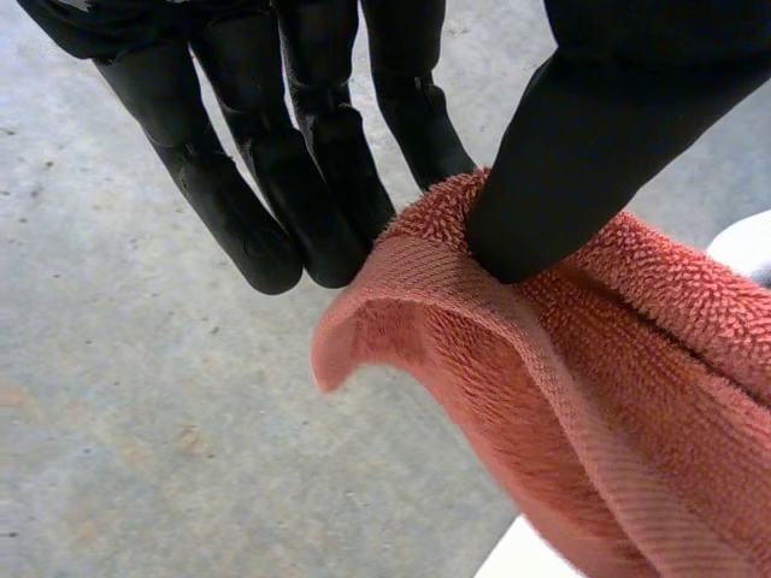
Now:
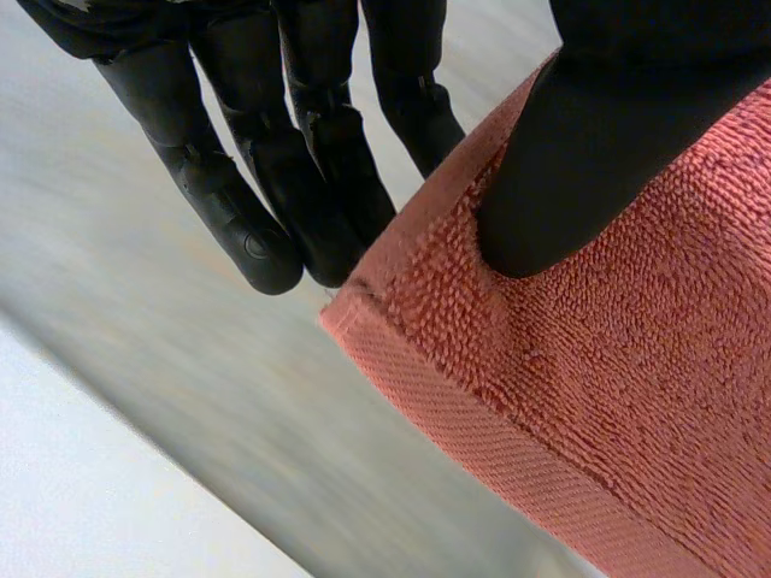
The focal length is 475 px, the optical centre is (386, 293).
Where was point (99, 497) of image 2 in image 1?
out of view
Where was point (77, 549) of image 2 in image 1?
out of view
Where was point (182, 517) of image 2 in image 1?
out of view
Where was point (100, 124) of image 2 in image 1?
out of view
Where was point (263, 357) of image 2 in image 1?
[55, 507]
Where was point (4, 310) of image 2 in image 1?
out of view
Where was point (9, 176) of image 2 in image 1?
out of view
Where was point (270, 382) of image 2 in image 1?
[57, 536]
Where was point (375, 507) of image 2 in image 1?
out of view
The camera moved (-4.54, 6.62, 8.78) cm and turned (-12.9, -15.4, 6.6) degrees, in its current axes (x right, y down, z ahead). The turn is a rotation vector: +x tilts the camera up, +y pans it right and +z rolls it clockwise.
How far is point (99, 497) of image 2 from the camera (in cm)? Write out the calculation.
In image 1: out of view, so can't triangulate
Estimated depth ≈ 57.1 cm
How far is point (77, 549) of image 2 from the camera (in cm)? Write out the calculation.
In image 1: out of view, so can't triangulate
Estimated depth ≈ 57.1 cm
